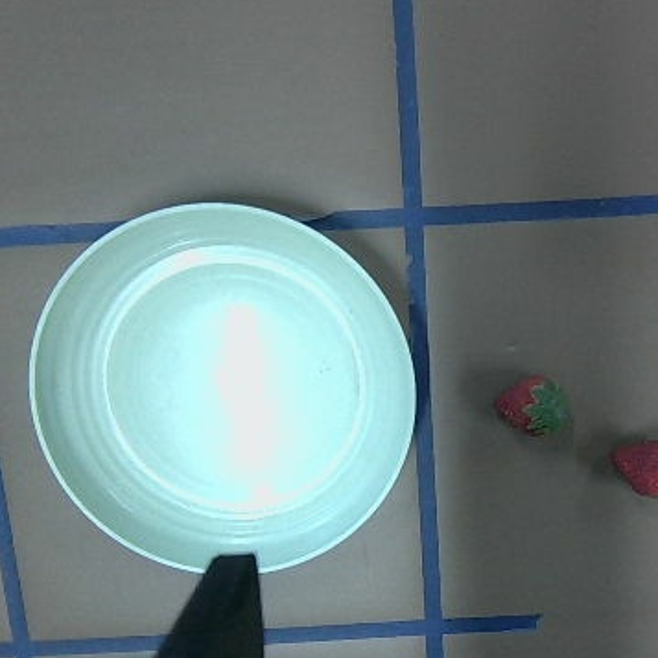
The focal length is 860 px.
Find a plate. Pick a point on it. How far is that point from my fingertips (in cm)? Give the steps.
Where the fingertips would meet: pixel (517, 576), depth ≈ 15.9 cm
Plate: pixel (225, 384), depth ≈ 46.2 cm
Ahead = object depth - fingertip depth = 46.2 - 15.9 = 30.3 cm
Right of the fingertips ≈ -13.4 cm
Down from the fingertips ≈ -2.9 cm
Distance = √(ahead² + right² + down²) = √(30.3² + (-13.4)² + (-2.9)²) = 33.3 cm
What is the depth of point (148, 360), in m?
0.456
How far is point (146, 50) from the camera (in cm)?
42.8
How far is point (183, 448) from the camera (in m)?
0.468
